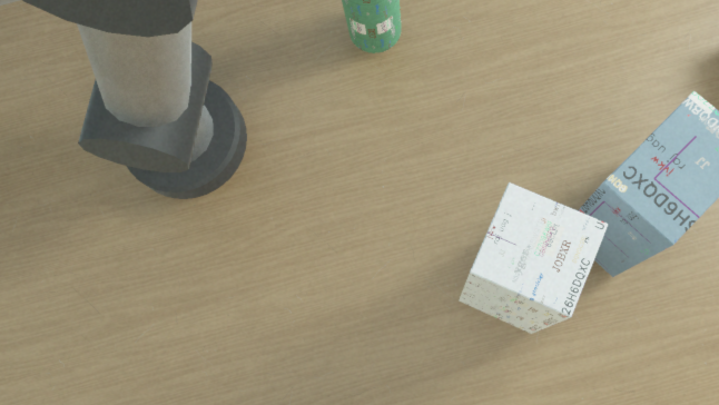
Estimate the real-world distance between point (568, 367) and the box located at (668, 184). No need to be exact.
It's about 21 centimeters.
How far into the scene is the box located at (668, 184), counting from the camera? No need to be exact.
Depth: 50 centimeters.
What is the depth value of point (523, 99)? No need to be exact.
Around 70 centimeters.
Depth of point (568, 367) from the viewer? No need to be exact.
64 centimeters.
From the camera, how far is point (668, 241)? No need to be exact.
Roughly 49 centimeters.
